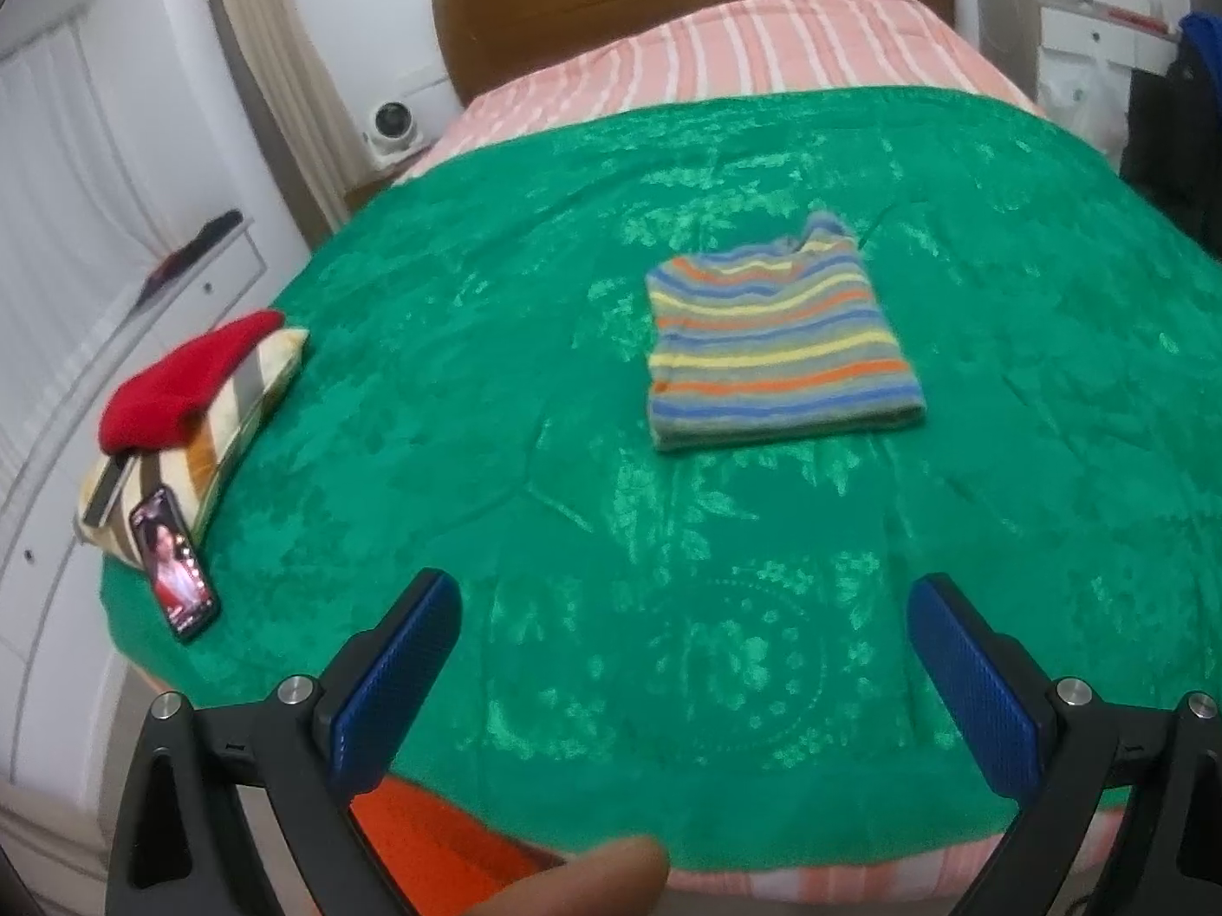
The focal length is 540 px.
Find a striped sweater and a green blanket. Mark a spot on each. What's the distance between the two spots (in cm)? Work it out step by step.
Striped sweater: at (778, 348), depth ≈ 37.2 cm
Green blanket: at (601, 301), depth ≈ 49.5 cm
Difference across the image ≈ 15.8 cm
Depth difference = 49.5 − 37.2 = 12.3 cm
Distance = √(difference across the image² + depth difference²) = √(15.8² + 12.3²) = 20.0 cm
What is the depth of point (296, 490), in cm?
39.5
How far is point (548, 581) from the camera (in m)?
0.300
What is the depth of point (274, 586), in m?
0.324
